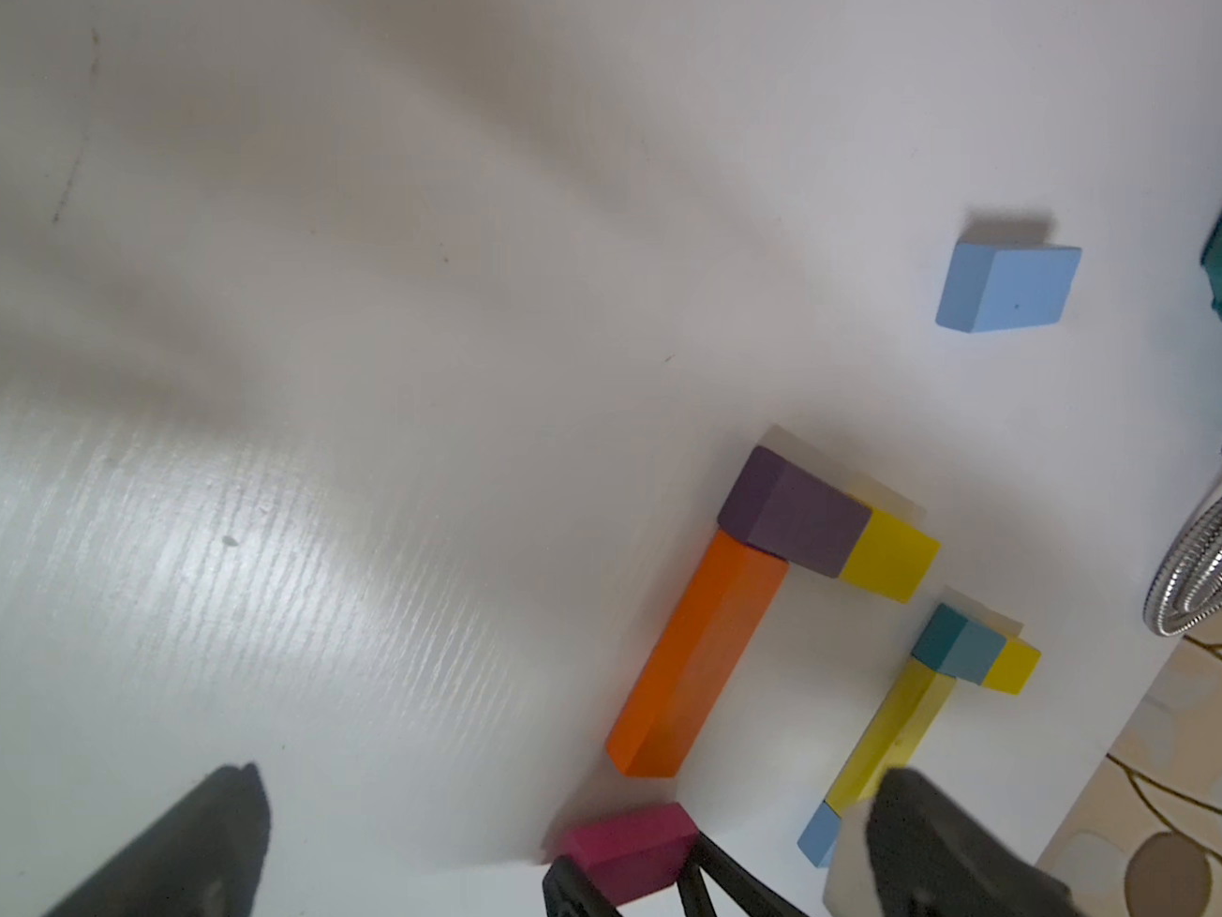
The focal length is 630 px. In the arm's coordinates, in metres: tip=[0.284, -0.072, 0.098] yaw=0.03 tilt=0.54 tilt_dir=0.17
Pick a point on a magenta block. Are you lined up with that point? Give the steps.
Magenta block: at (630, 851)
Spot straight below the gripper: (401, 539)
Gap right in the picture ≈ 0.066 m
Gap up in the picture ≈ -0.137 m
Picture right, in the arm's axes = (cos(yaw), sin(yaw)) = (cos(0.03), sin(0.03)) = (1.000, 0.030)
Picture up, in the arm's axes = (-sin(yaw), cos(yaw)) = (-0.030, 1.000)
Move = gap right · picture right + gap up · picture up = 0.066 · (1.000, 0.030) + (-0.137) · (-0.030, 1.000) = (0.070, -0.135) m
Target = tip + move = (0.284, -0.072) + (0.070, -0.135) = (0.354, -0.207) m
Length of the move = √(0.070² + (-0.135)²) = 0.152 m
Lined up (within 0.02 m)? 0.152 ≥ 0.02, so no
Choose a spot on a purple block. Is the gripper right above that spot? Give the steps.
Purple block: at (786, 511)
Spot straight below the gripper: (401, 539)
Gap right in the picture ≈ 0.124 m
Gap up in the picture ≈ -0.018 m, ignoring height (the point only appears above the landing spot because of the viewpoint)
Picture right, in the arm's axes = (cos(yaw), sin(yaw)) = (cos(0.03), sin(0.03)) = (1.000, 0.030)
Picture up, in the arm's axes = (-sin(yaw), cos(yaw)) = (-0.030, 1.000)
Move = gap right · picture right + gap up · picture up = 0.124 · (1.000, 0.030) + (-0.018) · (-0.030, 1.000) = (0.125, -0.014) m
Target = tip + move = (0.284, -0.072) + (0.125, -0.014) = (0.409, -0.086) m
Length of the move = √(0.125² + (-0.014)²) = 0.126 m
Lined up (within 0.02 m)? 0.126 ≥ 0.02, so no
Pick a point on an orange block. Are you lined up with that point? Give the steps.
Orange block: at (736, 581)
Spot straight below the gripper: (401, 539)
Gap right in the picture ≈ 0.106 m
Gap up in the picture ≈ -0.039 m
Picture right, in the arm's axes = (cos(yaw), sin(yaw)) = (cos(0.03), sin(0.03)) = (1.000, 0.030)
Picture up, in the arm's axes = (-sin(yaw), cos(yaw)) = (-0.030, 1.000)
Move = gap right · picture right + gap up · picture up = 0.106 · (1.000, 0.030) + (-0.039) · (-0.030, 1.000) = (0.107, -0.036) m
Target = tip + move = (0.284, -0.072) + (0.107, -0.036) = (0.391, -0.108) m
Length of the move = √(0.107² + (-0.036)²) = 0.113 m
Lined up (within 0.02 m)? 0.113 ≥ 0.02, so no
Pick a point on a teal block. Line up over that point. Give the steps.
Teal block: at (961, 648)
Spot straight below the gripper: (401, 539)
Gap right in the picture ≈ 0.267 m
Gap up in the picture ≈ -0.130 m
Picture right, in the arm's axes = (cos(yaw), sin(yaw)) = (cos(0.03), sin(0.03)) = (1.000, 0.030)
Picture up, in the arm's axes = (-sin(yaw), cos(yaw)) = (-0.030, 1.000)
Move = gap right · picture right + gap up · picture up = 0.267 · (1.000, 0.030) + (-0.130) · (-0.030, 1.000) = (0.271, -0.122) m
Target = tip + move = (0.284, -0.072) + (0.271, -0.122) = (0.555, -0.194) m
Length of the move = √(0.271² + (-0.122)²) = 0.297 m
Lined up to begin with (within 0.02 m)? 0.297 ≥ 0.02, so no
